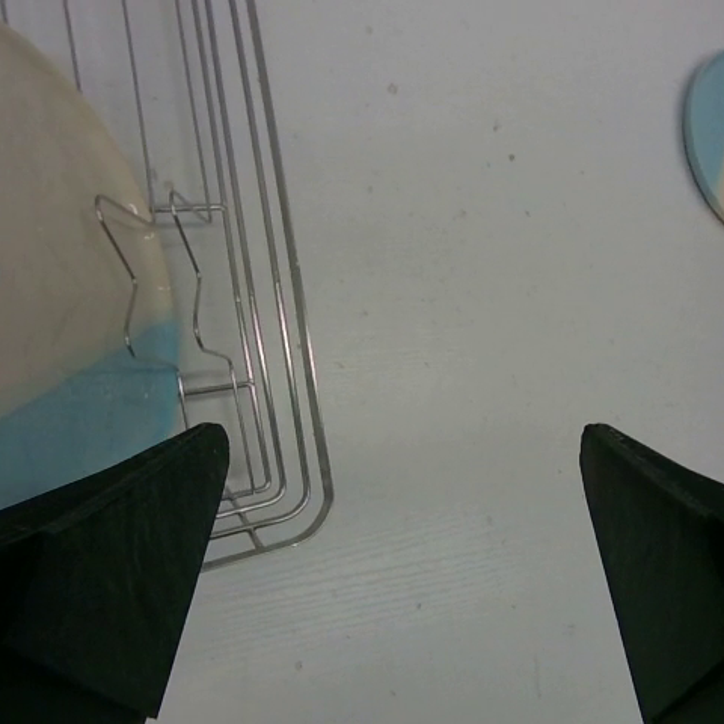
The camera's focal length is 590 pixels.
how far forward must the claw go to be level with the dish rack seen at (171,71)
29.7 centimeters
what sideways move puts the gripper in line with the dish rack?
15.4 centimeters to the left
